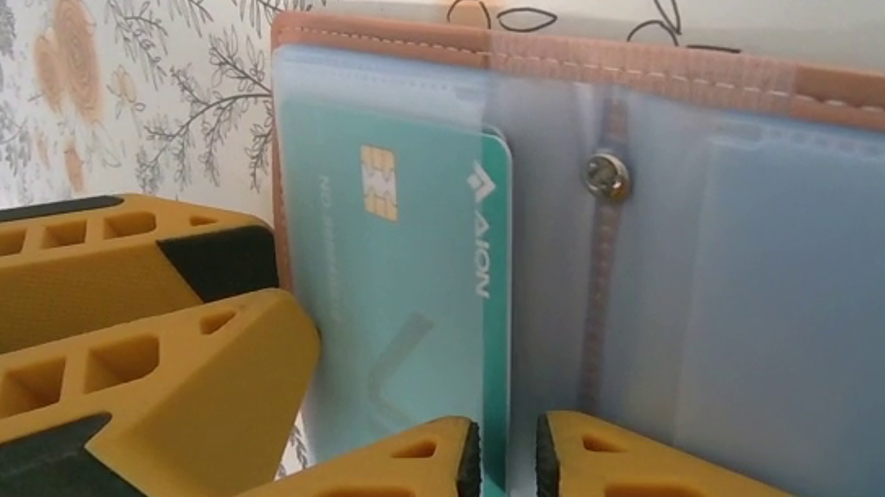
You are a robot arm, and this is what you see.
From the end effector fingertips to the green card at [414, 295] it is 3 cm.
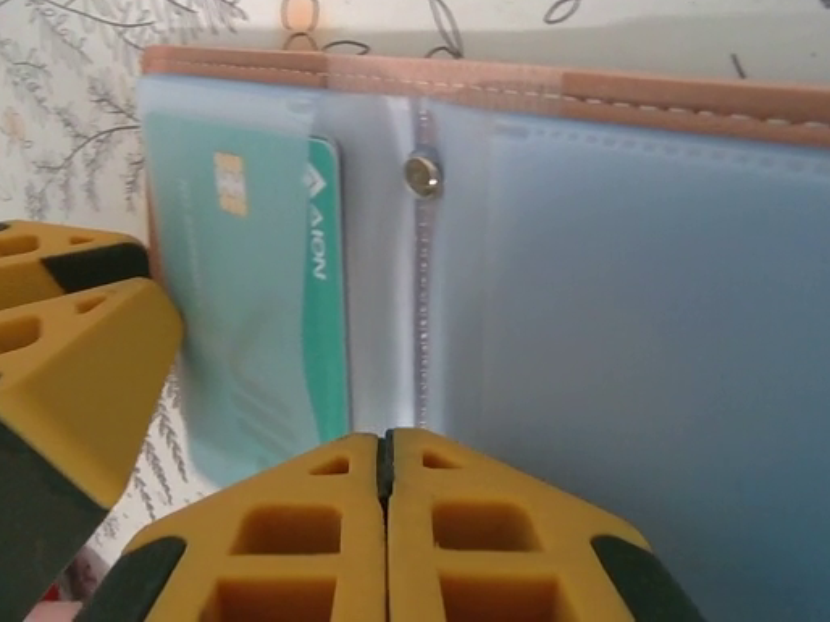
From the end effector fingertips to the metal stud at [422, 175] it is 4 cm.
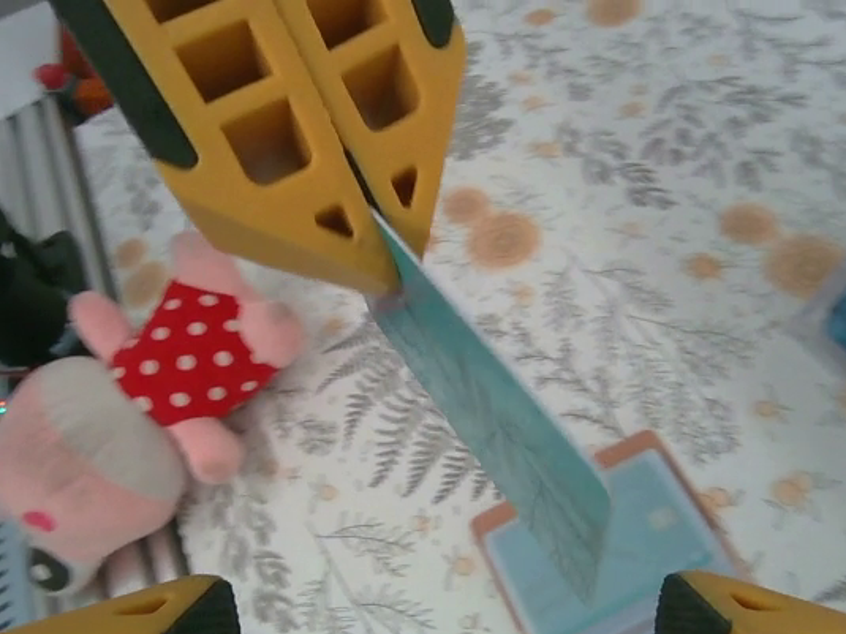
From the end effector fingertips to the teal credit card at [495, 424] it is 3 cm.
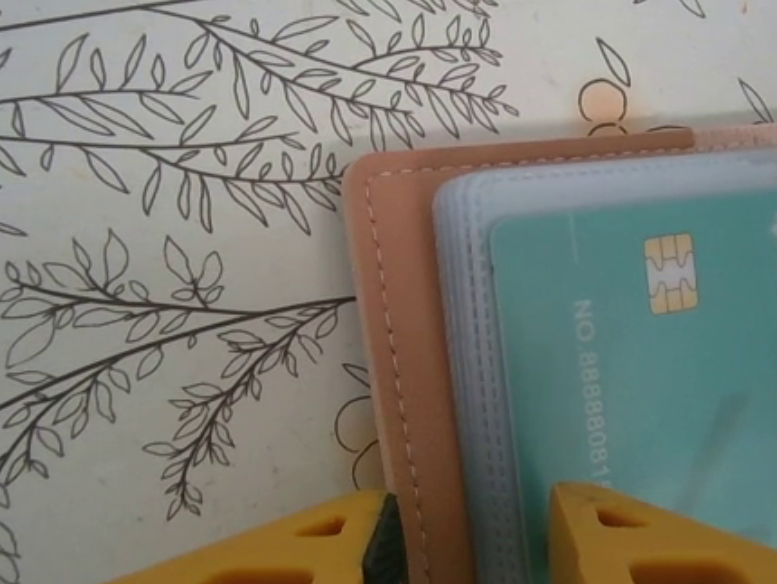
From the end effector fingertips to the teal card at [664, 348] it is 4 cm.
